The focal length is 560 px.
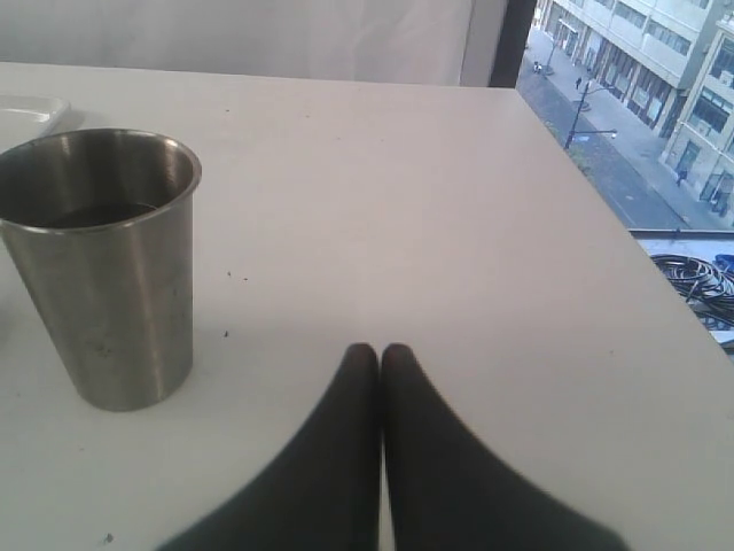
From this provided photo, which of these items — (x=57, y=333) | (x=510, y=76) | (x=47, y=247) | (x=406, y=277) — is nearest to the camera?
(x=47, y=247)

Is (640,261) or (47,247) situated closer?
(47,247)

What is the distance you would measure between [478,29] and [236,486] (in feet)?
2.533

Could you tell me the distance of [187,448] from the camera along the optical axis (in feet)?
0.941

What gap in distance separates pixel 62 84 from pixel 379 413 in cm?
69.6

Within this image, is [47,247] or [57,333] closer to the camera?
[47,247]

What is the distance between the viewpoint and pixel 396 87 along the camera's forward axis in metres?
0.725

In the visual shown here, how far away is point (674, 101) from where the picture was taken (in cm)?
203.6

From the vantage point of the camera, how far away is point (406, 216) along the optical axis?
0.478 m

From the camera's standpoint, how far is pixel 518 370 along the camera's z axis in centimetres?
34.5

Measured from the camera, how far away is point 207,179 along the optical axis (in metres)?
0.505

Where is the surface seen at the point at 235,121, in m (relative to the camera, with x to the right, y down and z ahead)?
(-0.140, -0.141, 0.611)

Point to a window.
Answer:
(642, 150)

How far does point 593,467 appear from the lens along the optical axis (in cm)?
29.4

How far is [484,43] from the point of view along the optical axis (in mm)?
872

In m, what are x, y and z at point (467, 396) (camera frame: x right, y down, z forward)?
(0.058, 0.083, 0.325)

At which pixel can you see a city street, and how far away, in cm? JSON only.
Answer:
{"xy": [619, 178], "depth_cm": 200.6}

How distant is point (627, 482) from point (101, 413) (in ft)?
0.897

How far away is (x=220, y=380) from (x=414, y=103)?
46.5 centimetres
